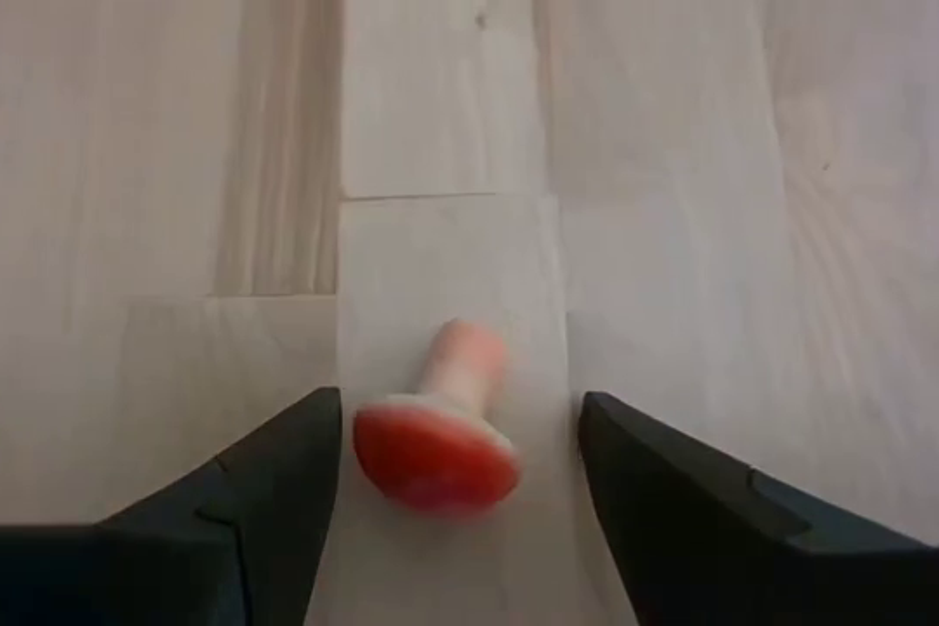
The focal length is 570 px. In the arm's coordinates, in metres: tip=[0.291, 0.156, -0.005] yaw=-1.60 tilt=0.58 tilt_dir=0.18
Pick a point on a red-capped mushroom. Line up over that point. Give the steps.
Red-capped mushroom: at (437, 458)
Going straight down, the gripper lands at: (468, 413)
Offset right in the picture: about -0.004 m
Offset up in the picture: about -0.007 m
Picture right, in the arm's axes = (cos(yaw), sin(yaw)) = (cos(-1.60), sin(-1.60)) = (-0.029, -1.000)
Picture up, in the arm's axes = (-sin(yaw), cos(yaw)) = (1.000, -0.029)
Move = offset right * picture right + offset up * picture up = -0.004 * (-0.029, -1.000) + (-0.007) * (1.000, -0.029) = (-0.007, 0.004) m
Goal = tip + move = (0.291, 0.156) + (-0.007, 0.004) = (0.284, 0.160) m
Length of the move = sqrt((-0.007)^2 + 0.004^2) = 0.008 m
Lined up already (within 0.02 m)? 0.008 < 0.02, so yes
